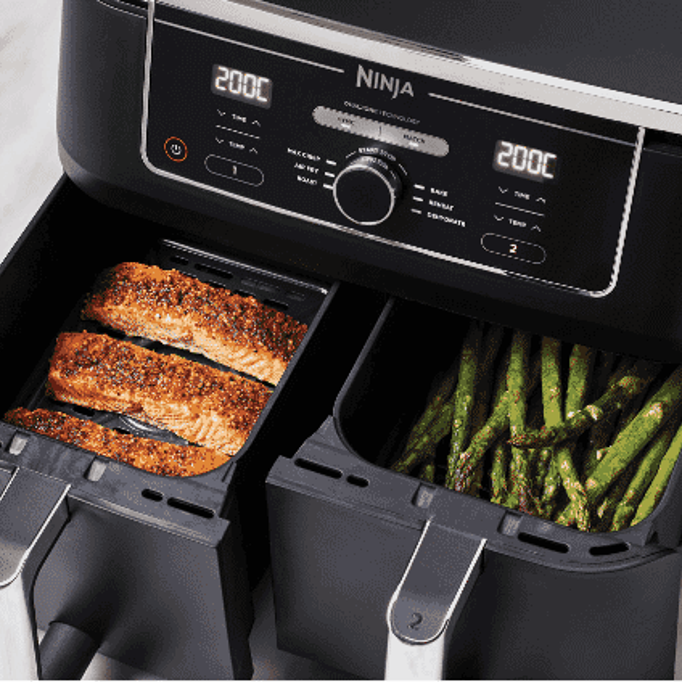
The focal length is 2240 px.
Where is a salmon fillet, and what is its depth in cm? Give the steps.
Position in the image: (197, 319)
Edges: (95, 287), (295, 349)
Apparent size = sqrt((295 - 95)^2 + (349 - 287)^2) = 209 px
Physical size: about 11.3 cm
Depth = focal length * physical size / apparent size = 2240 * 11.3 / 209 = 121.1 cm
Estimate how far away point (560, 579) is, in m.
1.042
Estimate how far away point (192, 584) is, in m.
1.086
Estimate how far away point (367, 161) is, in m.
1.071
